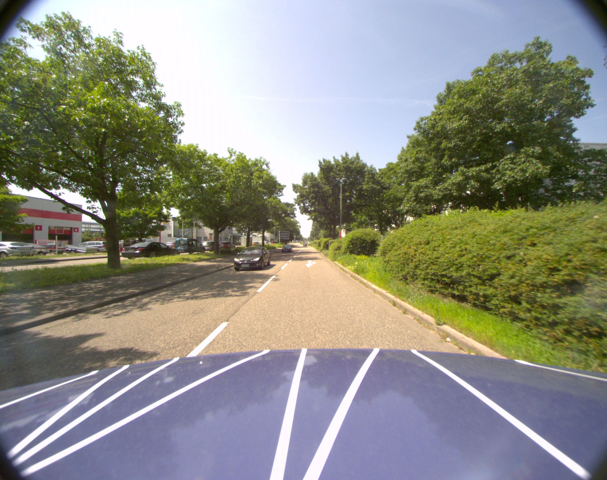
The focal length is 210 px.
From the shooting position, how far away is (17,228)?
14900mm

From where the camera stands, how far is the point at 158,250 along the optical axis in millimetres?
17253

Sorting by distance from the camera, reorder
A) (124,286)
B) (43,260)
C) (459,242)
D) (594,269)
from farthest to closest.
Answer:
(43,260) → (124,286) → (459,242) → (594,269)

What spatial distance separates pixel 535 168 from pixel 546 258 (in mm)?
14651

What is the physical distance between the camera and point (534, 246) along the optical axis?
3.26 m

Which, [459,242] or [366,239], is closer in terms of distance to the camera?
[459,242]

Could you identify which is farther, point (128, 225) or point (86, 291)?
point (128, 225)

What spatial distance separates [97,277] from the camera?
8847mm

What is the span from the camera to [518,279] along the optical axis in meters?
2.97

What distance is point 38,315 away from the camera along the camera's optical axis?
16.2ft

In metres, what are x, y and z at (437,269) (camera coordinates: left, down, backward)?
(-2.88, 0.60, -4.62)

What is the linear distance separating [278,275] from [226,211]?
435 inches

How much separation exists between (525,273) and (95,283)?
40.8ft

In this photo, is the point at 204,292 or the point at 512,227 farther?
the point at 204,292

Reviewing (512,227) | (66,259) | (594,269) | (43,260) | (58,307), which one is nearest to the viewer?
(594,269)

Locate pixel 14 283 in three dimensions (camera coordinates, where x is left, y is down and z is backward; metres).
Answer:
(10.10, 1.41, -7.41)

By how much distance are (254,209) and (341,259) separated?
15940mm

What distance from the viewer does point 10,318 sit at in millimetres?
4745

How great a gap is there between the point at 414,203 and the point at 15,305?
26.0 m

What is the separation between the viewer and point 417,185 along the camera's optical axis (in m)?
20.6

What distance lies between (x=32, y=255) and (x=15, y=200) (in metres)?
6.77

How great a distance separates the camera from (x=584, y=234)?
285 centimetres

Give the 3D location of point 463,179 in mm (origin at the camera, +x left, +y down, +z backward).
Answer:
(-10595, -4179, -14215)
